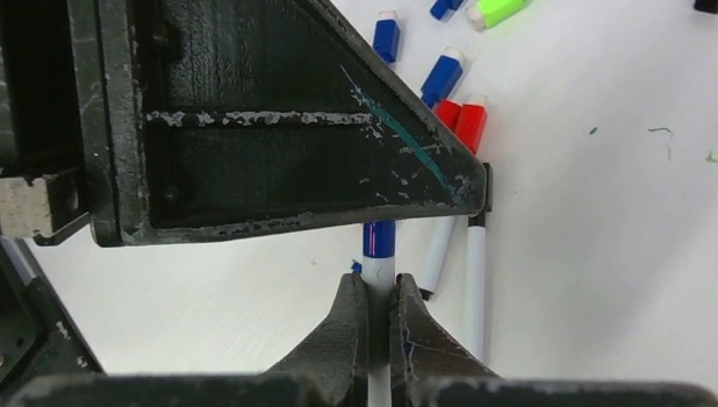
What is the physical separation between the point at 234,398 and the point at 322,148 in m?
0.08

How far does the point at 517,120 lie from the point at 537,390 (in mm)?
252

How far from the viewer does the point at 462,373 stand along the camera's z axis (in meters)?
0.08

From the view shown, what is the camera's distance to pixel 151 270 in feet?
1.10

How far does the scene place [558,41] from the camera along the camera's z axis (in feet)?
0.90

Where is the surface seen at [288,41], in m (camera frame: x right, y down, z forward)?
(-0.014, -0.033, 0.107)

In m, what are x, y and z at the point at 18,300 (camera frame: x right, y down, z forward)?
(-0.240, 0.069, 0.364)

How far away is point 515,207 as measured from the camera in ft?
0.83

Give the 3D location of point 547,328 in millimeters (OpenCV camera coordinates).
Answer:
(88, 58, 226)

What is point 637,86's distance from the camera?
0.25m

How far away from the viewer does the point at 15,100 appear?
3.21 inches

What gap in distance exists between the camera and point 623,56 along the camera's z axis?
25.6 centimetres

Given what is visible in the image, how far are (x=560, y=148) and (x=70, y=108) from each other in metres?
0.22

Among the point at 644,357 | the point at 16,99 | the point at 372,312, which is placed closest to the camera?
the point at 16,99

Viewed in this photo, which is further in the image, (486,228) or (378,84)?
(486,228)

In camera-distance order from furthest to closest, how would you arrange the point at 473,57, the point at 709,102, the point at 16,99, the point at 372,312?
1. the point at 473,57
2. the point at 709,102
3. the point at 372,312
4. the point at 16,99

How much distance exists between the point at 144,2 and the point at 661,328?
223mm

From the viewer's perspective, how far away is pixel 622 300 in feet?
0.71

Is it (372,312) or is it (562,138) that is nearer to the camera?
(372,312)

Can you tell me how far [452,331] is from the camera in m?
0.24

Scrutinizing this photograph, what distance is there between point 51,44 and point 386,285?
0.276 ft

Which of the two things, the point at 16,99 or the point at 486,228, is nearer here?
the point at 16,99

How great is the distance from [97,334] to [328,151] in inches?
11.57
